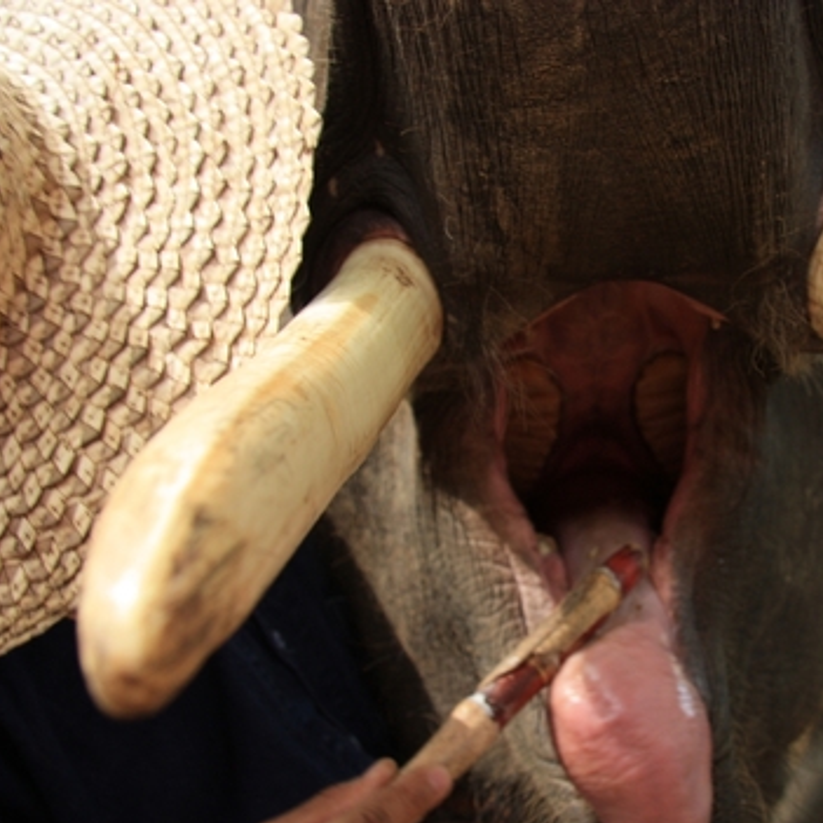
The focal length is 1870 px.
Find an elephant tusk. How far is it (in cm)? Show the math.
Pixel: (247, 479)
Endpoints: (92, 695), (416, 259)
Apparent size = √((416 − 92)² + (695 − 259)²) = 543 px
Real size ≈ 34.0 cm
Depth = focal length × real size ÷ apparent size = 1870 × 34.0 ÷ 543 = 117.1 cm
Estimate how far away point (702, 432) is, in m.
1.600
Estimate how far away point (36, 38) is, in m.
1.485
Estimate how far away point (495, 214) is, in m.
1.410
